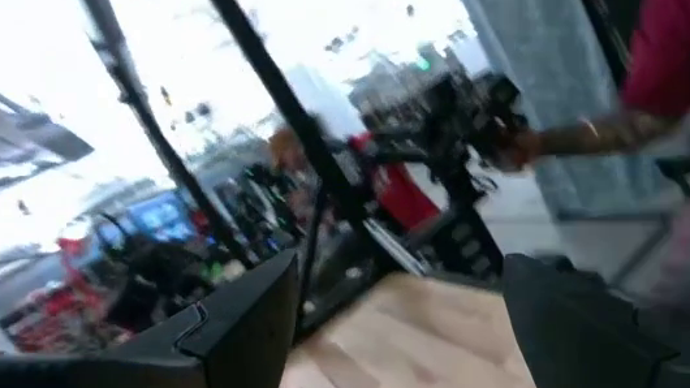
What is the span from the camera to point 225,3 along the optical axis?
737mm

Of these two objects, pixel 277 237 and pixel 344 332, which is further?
pixel 277 237

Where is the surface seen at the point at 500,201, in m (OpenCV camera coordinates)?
(1.177, 0.055, 3.113)

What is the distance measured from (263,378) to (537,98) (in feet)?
6.81

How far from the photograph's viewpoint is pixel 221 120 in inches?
133.43

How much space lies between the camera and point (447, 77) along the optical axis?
2.736 ft

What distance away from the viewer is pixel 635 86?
657mm

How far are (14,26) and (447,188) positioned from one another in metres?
3.85

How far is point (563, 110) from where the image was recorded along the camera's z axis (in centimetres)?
182.5

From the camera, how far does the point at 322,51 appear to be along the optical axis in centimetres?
325.7

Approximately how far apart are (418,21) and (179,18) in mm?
1773

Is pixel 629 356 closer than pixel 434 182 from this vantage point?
Yes

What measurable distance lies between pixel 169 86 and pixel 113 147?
1.06m

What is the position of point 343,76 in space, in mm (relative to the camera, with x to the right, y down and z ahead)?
(-9, -902, 3271)

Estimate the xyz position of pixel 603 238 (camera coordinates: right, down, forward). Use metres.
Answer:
(1.249, 0.217, 1.945)

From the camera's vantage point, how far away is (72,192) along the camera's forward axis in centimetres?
403.7

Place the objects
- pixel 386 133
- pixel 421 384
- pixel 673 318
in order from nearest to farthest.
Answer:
pixel 673 318 < pixel 421 384 < pixel 386 133

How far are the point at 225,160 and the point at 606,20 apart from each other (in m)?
2.90

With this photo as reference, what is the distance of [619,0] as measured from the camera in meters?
0.89

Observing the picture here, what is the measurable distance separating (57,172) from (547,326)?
4744mm

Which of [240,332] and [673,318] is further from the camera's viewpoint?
[673,318]

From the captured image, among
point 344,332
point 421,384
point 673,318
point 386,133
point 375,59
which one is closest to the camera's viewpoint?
point 673,318

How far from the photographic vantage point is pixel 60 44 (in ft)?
11.54
